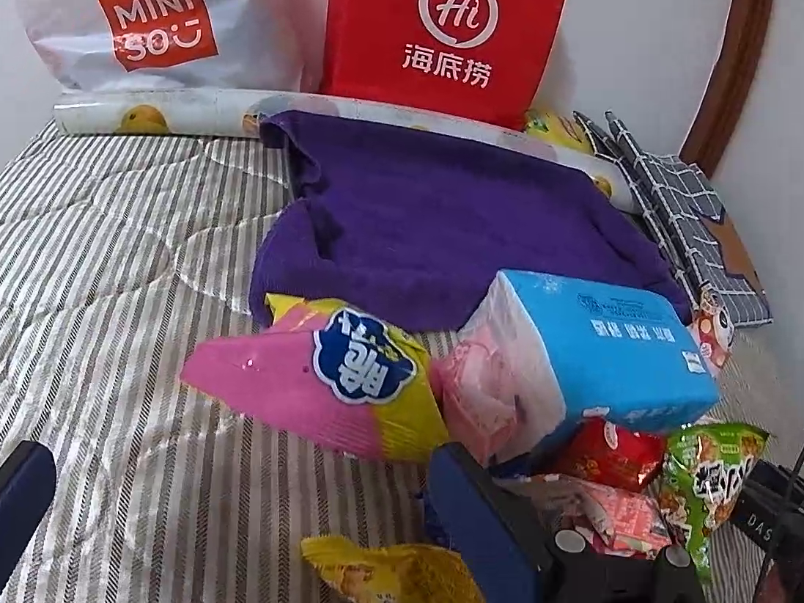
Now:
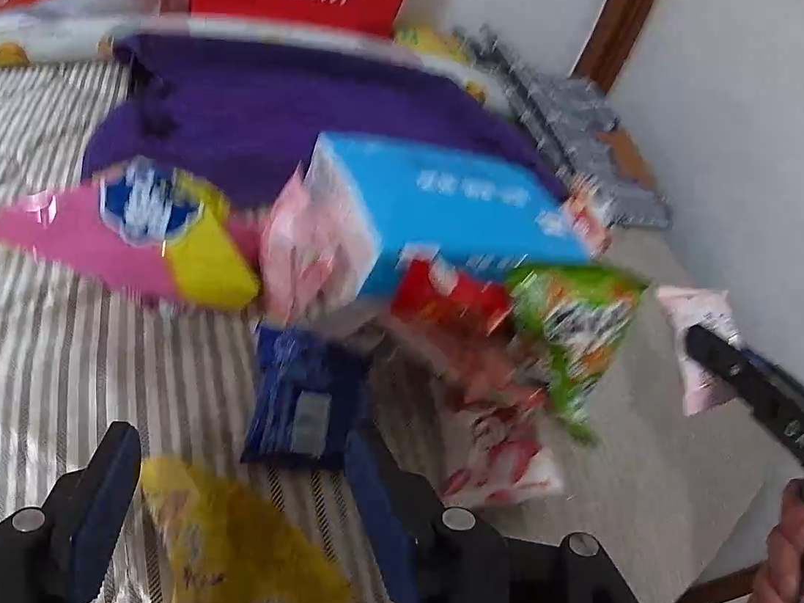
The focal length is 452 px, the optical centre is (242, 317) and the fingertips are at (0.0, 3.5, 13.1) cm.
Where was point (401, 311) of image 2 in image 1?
[568, 463]
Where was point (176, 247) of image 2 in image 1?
[387, 409]
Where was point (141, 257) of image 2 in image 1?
[351, 419]
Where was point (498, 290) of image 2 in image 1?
[651, 440]
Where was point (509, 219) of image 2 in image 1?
[662, 363]
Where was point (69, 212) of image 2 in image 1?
[277, 366]
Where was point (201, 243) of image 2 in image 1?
[410, 404]
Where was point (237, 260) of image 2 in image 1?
[437, 418]
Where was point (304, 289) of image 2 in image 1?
[490, 445]
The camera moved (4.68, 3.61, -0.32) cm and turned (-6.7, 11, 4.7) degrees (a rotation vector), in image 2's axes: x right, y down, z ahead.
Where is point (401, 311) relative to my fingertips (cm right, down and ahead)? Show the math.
Match in image 1: (568, 463)
Lens distortion: too large to triangulate
Depth ≈ 18.6 cm
Right of the camera ≈ 6.8 cm
Down from the camera ≈ -0.3 cm
Offset = (right, down, depth) − fingertips = (6.8, -0.3, 18.6) − (0.0, 3.5, 13.1) = (6.8, -3.8, 5.5) cm
Between the fingers? no
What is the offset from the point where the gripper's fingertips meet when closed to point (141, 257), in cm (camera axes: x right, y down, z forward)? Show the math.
Match in image 1: (351, 419)
Lens distortion: small
Corrected for the turn = (351, 419) rotated by (6.7, -11, -4.7) degrees = (267, 357)
Shift in x = 267 − 141 = 126 px
Pixels from centre = 267 − 242 = 25 px
Depth = (focal length × move right − pixels from centre × move ahead) / shift = (452 × 4.68 − 25 × (-0.32)) / 126 = (2115.36 − (-8)) / 126 = 2123.36 / 126 = 16.9 cm
Right of the camera = (x − centre x) × depth / focal length = (141 − 242) × 16.9 / 452 = -3.8 cm
Down from the camera = (y − centre y) × depth / focal length = (257 − 317) × 16.9 / 452 = -2.2 cm
Offset = (right, down, depth) − fingertips = (-3.8, -2.2, 16.9) − (0.0, 3.5, 13.1) = (-3.8, -5.7, 3.8) cm
Between the fingers? no
